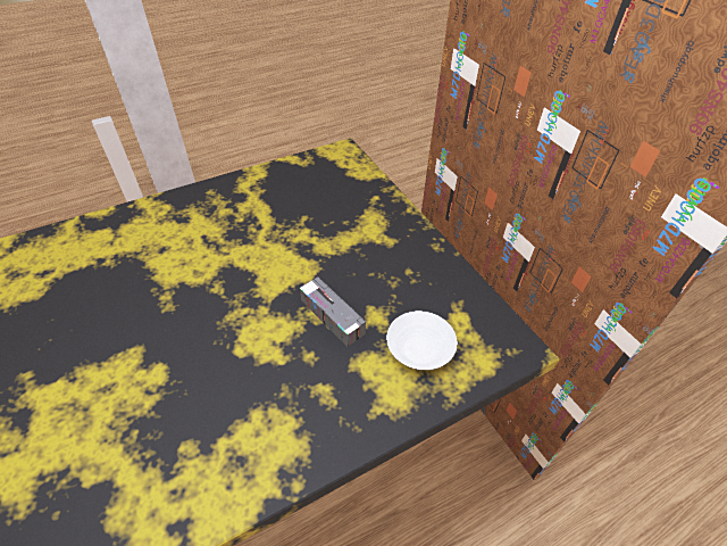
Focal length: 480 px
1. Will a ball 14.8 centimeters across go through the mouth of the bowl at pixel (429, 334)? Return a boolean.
false
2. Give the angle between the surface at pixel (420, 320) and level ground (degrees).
48
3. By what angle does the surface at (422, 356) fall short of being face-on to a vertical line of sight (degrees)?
1
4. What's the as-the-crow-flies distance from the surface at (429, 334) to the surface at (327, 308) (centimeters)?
16.2
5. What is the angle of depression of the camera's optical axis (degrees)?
48
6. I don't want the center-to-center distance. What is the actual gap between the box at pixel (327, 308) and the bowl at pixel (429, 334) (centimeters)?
3.6
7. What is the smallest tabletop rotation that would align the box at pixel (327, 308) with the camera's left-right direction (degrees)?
49
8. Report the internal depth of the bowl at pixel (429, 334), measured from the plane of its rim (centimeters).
2.7
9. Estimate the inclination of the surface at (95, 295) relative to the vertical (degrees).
90
